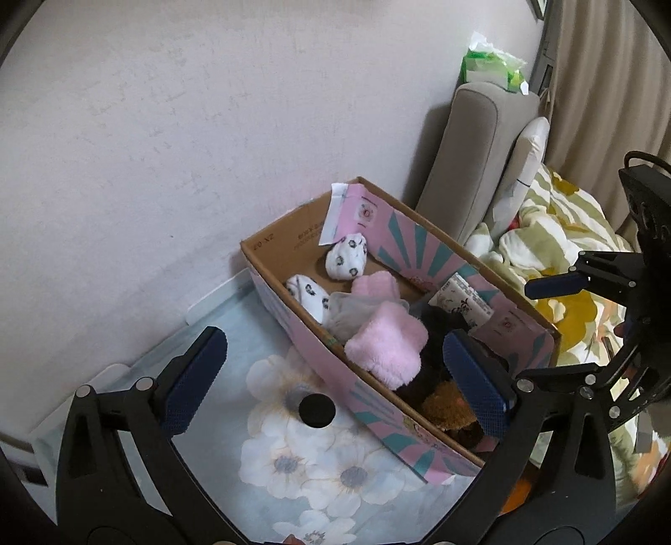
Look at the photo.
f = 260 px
Estimate how far from the lens point (299, 331) is.
22.4 cm
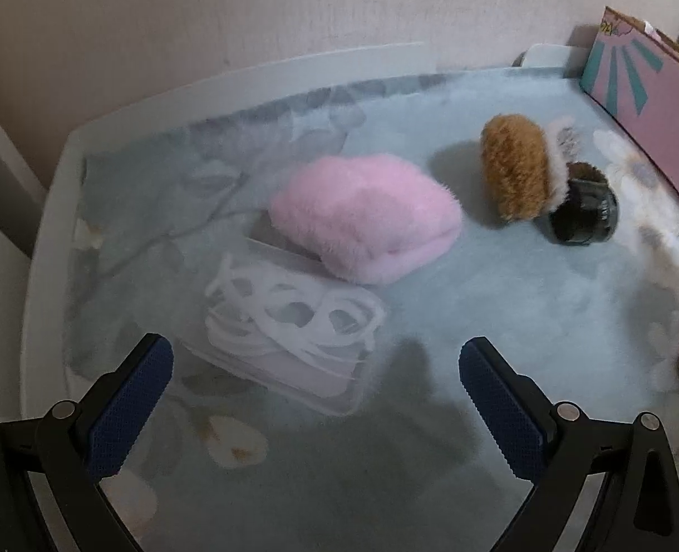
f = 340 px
Estimate how far from the lens point (377, 387) is.
11.9 cm
